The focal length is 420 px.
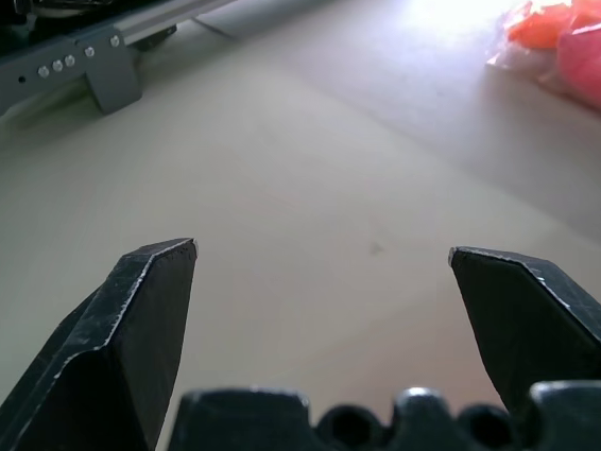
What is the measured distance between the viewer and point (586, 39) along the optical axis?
34.3 cm

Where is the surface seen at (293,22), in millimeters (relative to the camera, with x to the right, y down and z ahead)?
(-8, -236, 491)

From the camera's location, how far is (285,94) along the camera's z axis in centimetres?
39.0

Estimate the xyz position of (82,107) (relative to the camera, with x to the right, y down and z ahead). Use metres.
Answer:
(-0.193, -0.104, 0.369)

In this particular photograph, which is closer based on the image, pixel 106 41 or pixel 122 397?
pixel 122 397

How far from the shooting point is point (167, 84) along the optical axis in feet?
1.306

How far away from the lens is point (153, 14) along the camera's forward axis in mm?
357

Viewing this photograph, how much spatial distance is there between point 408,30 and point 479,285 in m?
0.460

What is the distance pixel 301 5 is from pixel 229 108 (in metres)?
0.236

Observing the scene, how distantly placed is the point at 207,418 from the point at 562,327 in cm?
5.5

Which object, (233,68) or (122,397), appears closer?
(122,397)

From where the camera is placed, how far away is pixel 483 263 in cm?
9.0

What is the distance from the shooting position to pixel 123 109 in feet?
1.207

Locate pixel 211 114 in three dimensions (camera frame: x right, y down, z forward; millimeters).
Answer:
(-77, -97, 367)

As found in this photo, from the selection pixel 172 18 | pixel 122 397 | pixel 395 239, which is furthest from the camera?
pixel 172 18

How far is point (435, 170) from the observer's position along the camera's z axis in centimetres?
32.0

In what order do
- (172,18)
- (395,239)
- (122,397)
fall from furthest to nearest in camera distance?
(172,18) → (395,239) → (122,397)

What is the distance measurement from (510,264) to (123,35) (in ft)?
1.197

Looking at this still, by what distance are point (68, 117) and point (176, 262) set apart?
0.339 m

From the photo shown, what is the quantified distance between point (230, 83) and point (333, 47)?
0.127 meters

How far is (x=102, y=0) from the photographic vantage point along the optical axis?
0.333 meters

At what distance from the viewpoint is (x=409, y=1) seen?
21.08 inches

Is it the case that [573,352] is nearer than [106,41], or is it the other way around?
[573,352]
